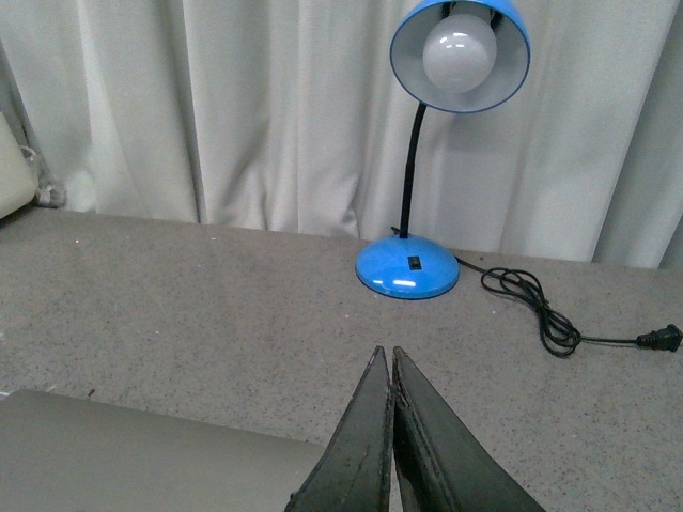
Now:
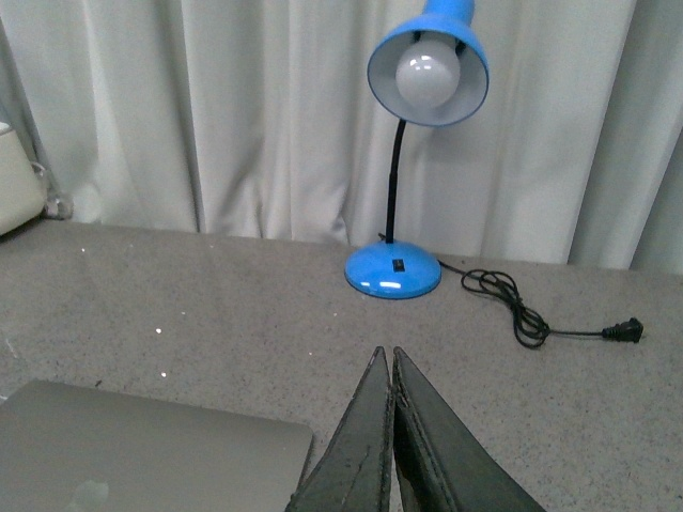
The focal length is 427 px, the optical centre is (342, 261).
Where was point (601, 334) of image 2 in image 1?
[635, 341]
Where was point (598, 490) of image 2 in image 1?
out of view
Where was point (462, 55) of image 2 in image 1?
[497, 31]
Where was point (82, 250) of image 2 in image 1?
[76, 241]
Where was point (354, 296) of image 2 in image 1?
[366, 295]
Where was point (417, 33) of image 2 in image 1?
[447, 6]
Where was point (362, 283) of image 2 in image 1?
[375, 281]
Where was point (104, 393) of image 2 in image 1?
[97, 405]
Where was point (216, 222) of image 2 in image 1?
[218, 213]
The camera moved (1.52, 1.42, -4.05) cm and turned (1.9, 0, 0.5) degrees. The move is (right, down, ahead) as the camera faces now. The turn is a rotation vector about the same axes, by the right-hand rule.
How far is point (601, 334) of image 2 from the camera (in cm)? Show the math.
Same point in image 1: (635, 341)
Lens distortion: small
Without the rotation = (635, 341) rotated by (-1.9, 0, -0.5) degrees = (638, 353)
Parallax in x = 638 - 601 = 37 px
Pixels from centre = 638 - 342 = 296 px
Depth = (focal length × move right - pixels from centre × move ahead) / parallax = (427 × 1.52 - 296 × (-4.05)) / 37 = (649.04 - (-1198.8)) / 37 = 1847.84 / 37 = 49.9 cm
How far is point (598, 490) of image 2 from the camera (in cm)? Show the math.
Same point in image 1: out of view, so can't triangulate
Depth by eye ≈ 33.9 cm
